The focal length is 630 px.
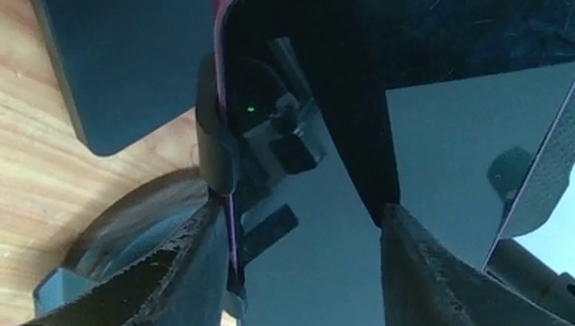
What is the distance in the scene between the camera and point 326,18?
11.1 cm

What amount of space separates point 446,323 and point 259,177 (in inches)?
2.46

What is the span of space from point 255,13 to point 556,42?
2.42 inches

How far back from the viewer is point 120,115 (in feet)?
0.674

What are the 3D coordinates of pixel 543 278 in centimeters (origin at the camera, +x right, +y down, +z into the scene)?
(10.7, 4.8, 25.8)

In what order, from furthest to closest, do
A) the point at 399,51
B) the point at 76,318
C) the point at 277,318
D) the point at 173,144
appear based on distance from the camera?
the point at 173,144 → the point at 277,318 → the point at 399,51 → the point at 76,318

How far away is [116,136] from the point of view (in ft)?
0.692

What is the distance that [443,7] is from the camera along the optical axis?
0.370 ft

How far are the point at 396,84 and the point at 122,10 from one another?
3.62 inches

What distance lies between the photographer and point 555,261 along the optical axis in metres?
0.635

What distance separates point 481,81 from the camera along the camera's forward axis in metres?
0.127

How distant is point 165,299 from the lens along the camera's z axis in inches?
3.55

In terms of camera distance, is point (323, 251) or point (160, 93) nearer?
point (323, 251)

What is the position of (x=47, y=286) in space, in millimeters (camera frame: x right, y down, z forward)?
(-84, 43, 223)

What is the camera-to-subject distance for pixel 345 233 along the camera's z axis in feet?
0.511

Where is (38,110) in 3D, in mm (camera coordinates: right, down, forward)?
(-75, -16, 191)

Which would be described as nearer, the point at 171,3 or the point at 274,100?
the point at 274,100

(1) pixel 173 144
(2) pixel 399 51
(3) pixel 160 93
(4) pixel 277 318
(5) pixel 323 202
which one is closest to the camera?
(2) pixel 399 51

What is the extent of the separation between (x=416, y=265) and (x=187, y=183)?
0.160m

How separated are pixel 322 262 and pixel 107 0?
0.092 m

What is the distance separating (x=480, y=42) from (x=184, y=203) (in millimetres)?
157

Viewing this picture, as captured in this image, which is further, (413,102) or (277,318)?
(277,318)

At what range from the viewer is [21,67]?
0.178m
